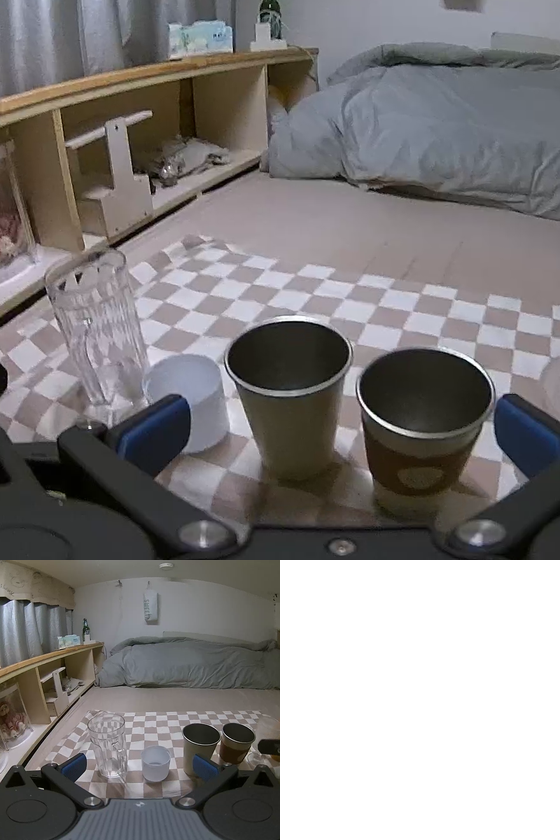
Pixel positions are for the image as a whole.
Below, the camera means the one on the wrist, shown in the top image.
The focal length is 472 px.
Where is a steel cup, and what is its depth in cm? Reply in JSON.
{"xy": [290, 395], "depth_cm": 27.7}
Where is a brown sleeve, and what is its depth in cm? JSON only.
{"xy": [405, 465], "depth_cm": 26.4}
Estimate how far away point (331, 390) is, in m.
0.287
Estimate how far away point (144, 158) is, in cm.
105.8
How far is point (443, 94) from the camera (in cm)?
112.5
